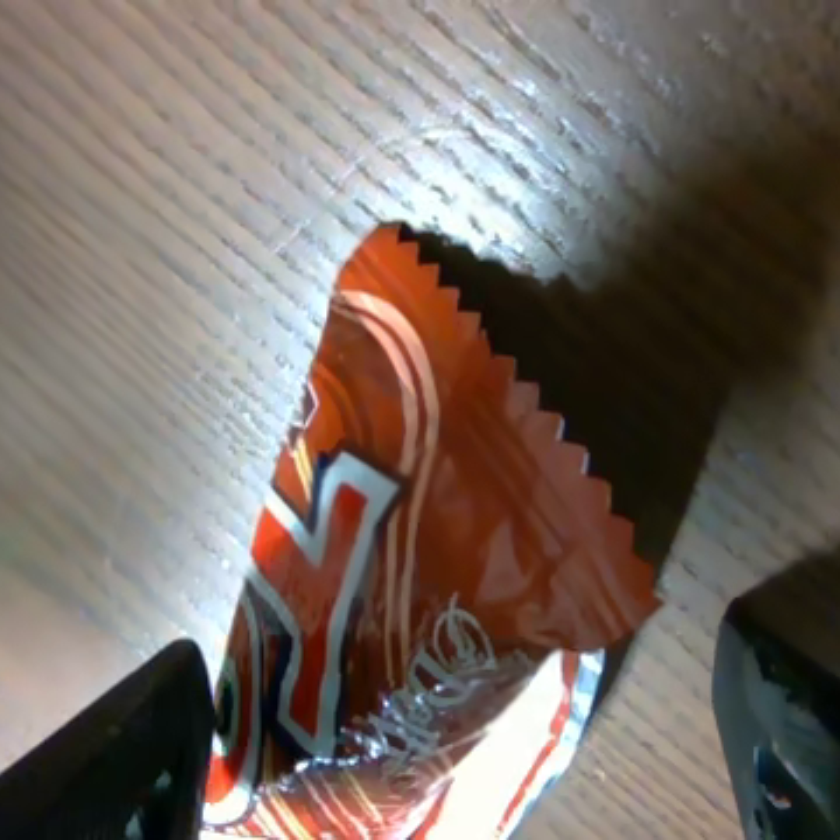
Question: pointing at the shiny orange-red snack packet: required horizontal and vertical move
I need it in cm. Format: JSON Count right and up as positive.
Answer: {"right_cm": 0.1, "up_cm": 2.8}

